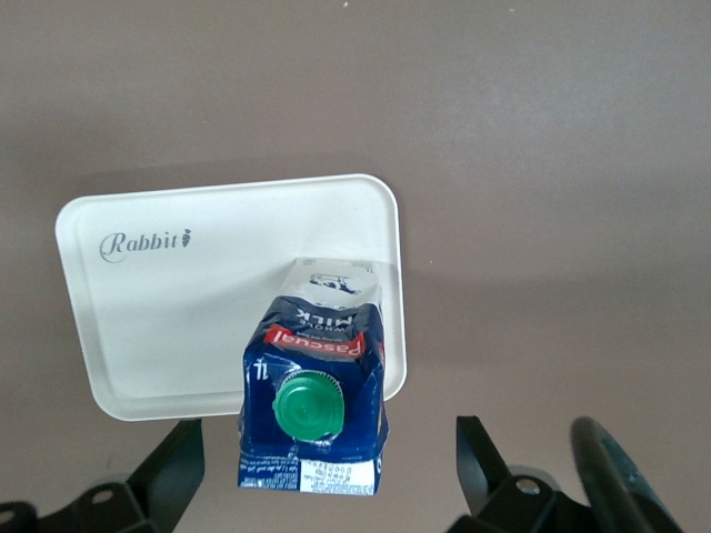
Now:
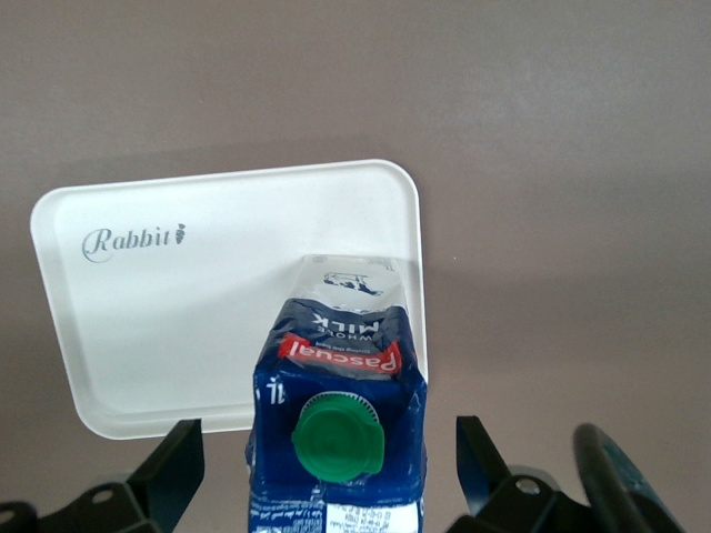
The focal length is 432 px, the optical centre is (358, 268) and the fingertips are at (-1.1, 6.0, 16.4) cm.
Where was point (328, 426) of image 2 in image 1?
[302, 397]
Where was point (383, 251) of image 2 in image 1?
[367, 255]
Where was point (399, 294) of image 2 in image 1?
[374, 293]
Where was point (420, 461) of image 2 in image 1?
[378, 428]
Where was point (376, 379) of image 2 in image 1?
[342, 361]
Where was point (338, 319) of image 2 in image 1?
[318, 313]
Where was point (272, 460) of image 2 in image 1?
[257, 423]
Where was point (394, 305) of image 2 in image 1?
[368, 303]
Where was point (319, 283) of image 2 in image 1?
[305, 283]
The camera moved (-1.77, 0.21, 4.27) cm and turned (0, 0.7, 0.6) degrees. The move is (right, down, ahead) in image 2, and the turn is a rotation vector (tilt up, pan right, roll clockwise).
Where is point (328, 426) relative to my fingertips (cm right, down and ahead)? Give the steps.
Match in image 1: (302, 397)
Lens distortion: small
Without the rotation = (302, 397) rotated by (0, -0.7, -0.6) degrees = (298, 398)
Parallax in x = 298 - 328 = -30 px
Pixels from centre = 298 - 358 = -60 px
Depth = (focal length * move right - pixels from centre * move ahead) / parallax = (432 * (-1.77) - (-60) * 4.27) / (-30) = (-764.64 - (-256.2)) / (-30) = -508.44 / (-30) = 16.9 cm
Right of the camera = (x - centre x) * depth / focal length = (328 - 358) * 16.9 / 432 = -1.2 cm
Down from the camera = (y - centre y) * depth / focal length = (426 - 268) * 16.9 / 432 = 6.2 cm
From the fingertips = (right, down, depth) - fingertips = (-1.2, 6.2, 16.9) - (-1.1, 6.0, 16.4) = (-0.1, 0.2, 0.5) cm
Is that point where the fingertips would close? maybe
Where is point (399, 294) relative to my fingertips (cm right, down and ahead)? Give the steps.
Match in image 1: (374, 293)
Lens distortion: small
Without the rotation = (374, 293) rotated by (0, -0.7, -0.6) degrees = (369, 293)
Parallax in x = 369 - 399 = -30 px
Pixels from centre = 369 - 358 = 11 px
Depth = (focal length * move right - pixels from centre * move ahead) / parallax = (432 * (-1.77) - 11 * 4.27) / (-30) = (-764.64 - 46.97) / (-30) = -811.61 / (-30) = 27.1 cm
Right of the camera = (x - centre x) * depth / focal length = (399 - 358) * 27.1 / 432 = 2.6 cm
Down from the camera = (y - centre y) * depth / focal length = (294 - 268) * 27.1 / 432 = 1.6 cm
From the fingertips = (right, down, depth) - fingertips = (2.6, 1.6, 27.1) - (-1.1, 6.0, 16.4) = (3.7, -4.4, 10.7) cm
Is that point where the fingertips would close? no
